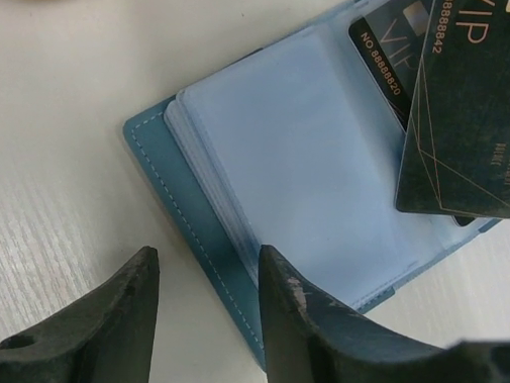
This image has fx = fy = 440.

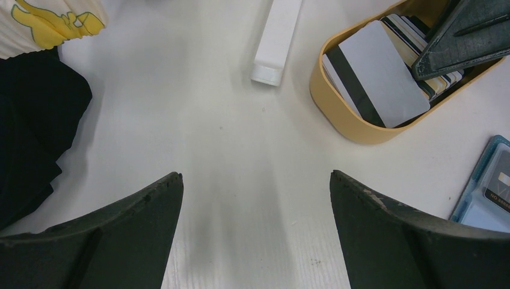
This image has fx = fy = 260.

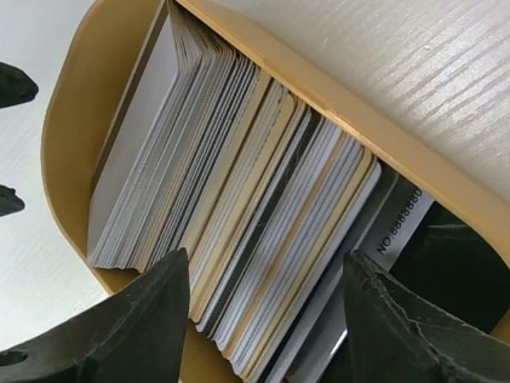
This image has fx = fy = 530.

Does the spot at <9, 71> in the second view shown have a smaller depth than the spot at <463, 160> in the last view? Nope
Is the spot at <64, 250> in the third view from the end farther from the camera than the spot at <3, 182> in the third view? Nope
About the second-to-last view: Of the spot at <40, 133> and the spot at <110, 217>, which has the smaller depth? The spot at <110, 217>
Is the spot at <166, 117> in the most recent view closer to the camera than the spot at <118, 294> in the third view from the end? Nope
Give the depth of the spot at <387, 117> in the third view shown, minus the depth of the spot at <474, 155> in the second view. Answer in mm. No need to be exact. -78mm
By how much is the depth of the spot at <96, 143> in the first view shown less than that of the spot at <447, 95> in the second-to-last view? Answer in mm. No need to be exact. 85mm
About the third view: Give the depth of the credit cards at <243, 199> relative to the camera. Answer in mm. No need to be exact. 164mm
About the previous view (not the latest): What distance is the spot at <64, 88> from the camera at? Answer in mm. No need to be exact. 206mm
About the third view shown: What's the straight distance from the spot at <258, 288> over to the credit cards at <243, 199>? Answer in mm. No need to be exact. 29mm
